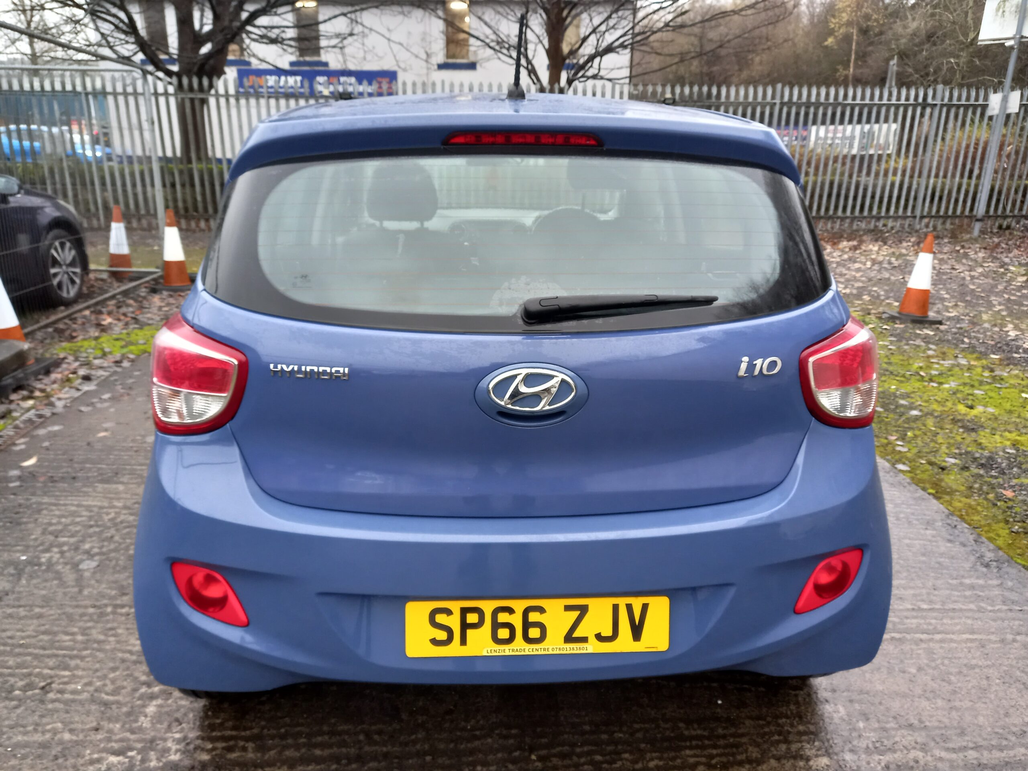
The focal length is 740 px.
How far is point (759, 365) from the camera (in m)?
1.37
